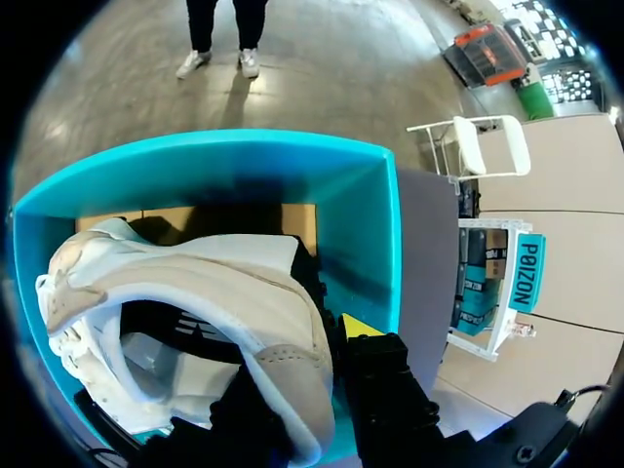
In this image, is the point at 423,369 over 17 centimeters away from the camera? True or false?
=> true
Does the shoebox seen at 366,205 sit beyond the 8 centimeters mark from the camera? True or false?
=> true
Guess how far the point at 372,192 is from the lens. Answer in cm. A rough figure will do. Just the number.
=> 14
Along the viewing direction, how far away is the point at 450,271 in cm? A rough figure will do. Just the number.
=> 37
